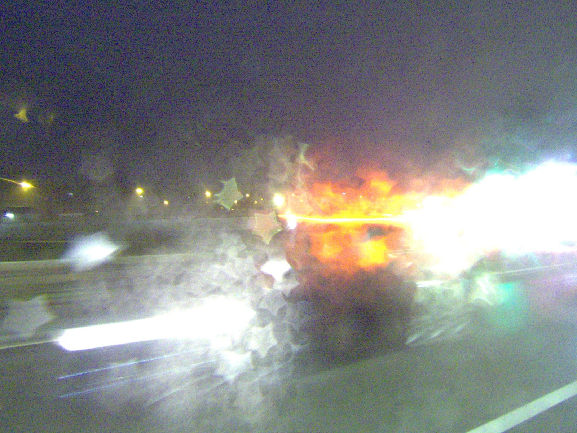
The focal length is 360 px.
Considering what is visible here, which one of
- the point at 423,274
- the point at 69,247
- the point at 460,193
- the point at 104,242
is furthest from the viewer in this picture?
the point at 460,193

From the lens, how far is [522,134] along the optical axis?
14.1 metres

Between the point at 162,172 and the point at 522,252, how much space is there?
1354 cm

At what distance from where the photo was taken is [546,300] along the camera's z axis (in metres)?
6.38

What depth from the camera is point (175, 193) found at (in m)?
12.2

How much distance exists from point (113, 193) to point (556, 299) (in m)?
12.2

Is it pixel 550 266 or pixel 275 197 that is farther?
pixel 275 197

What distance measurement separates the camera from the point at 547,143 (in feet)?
43.8

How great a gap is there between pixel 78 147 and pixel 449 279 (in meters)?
11.2

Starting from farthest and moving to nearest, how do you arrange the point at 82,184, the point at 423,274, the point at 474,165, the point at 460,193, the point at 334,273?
the point at 460,193
the point at 474,165
the point at 82,184
the point at 423,274
the point at 334,273

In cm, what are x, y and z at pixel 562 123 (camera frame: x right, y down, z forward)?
(1010, -331, 1278)

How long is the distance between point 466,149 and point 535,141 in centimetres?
249

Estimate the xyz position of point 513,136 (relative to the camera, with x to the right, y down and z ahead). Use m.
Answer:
(9.31, -3.18, 14.42)

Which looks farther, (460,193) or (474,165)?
(460,193)

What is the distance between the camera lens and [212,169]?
11.8m

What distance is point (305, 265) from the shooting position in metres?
3.77

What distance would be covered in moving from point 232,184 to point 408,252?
12.6 m

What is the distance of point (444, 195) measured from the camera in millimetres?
18600

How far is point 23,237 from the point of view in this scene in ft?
26.7

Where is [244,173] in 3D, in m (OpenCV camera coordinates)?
(-1.95, -1.86, 15.90)

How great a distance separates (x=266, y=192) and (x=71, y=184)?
7.17 metres

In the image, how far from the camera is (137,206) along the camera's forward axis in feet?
38.4

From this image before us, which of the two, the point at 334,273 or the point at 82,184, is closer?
the point at 334,273
